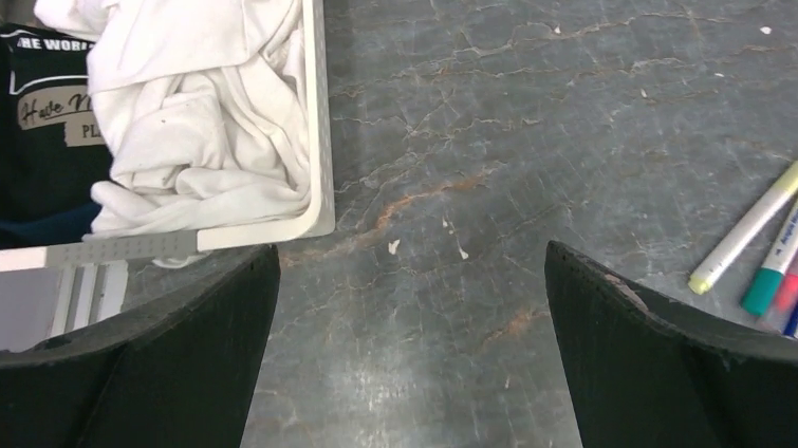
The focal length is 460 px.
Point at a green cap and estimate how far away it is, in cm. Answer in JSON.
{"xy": [768, 278], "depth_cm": 29.2}
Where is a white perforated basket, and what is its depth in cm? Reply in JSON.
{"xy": [177, 244], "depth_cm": 23.1}
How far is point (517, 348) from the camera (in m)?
0.293
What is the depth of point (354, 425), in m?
0.285
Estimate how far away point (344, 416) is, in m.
0.286
